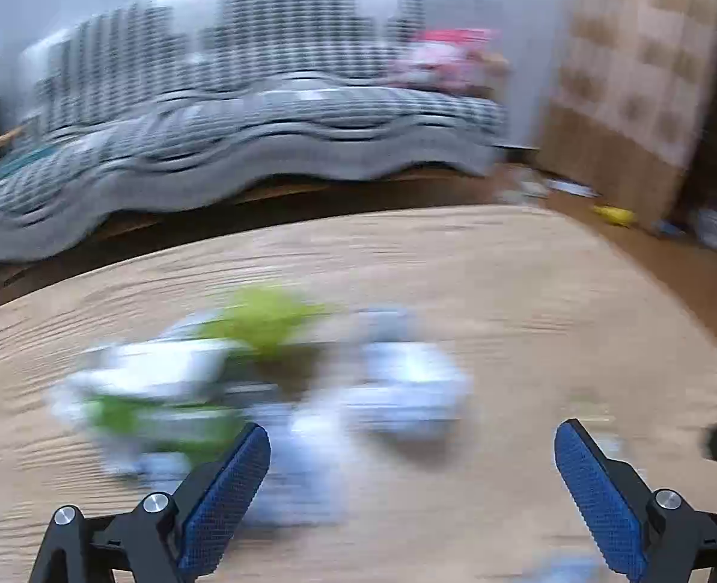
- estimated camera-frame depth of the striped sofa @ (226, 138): 759 mm
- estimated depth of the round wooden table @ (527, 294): 338 mm
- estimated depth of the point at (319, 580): 152 mm
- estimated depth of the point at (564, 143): 1787 mm
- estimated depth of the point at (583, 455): 77 mm
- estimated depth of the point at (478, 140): 956 mm
